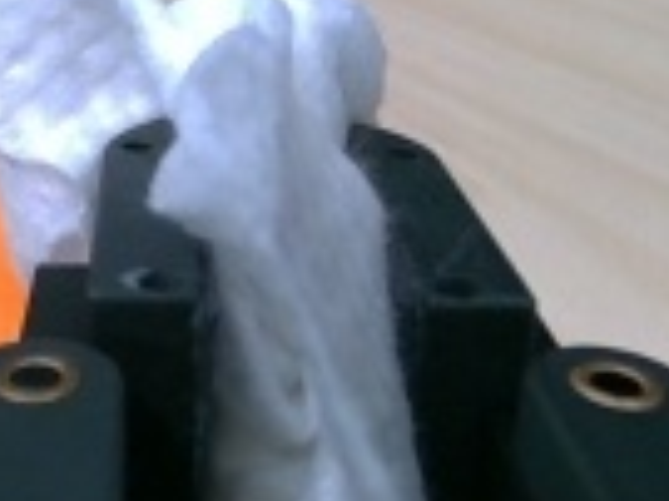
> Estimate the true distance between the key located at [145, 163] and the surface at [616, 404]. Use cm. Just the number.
no key in view
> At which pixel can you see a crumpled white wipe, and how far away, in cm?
[270, 181], 8.4 cm
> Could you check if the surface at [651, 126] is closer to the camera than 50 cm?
yes
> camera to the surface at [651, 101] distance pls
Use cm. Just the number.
31.8
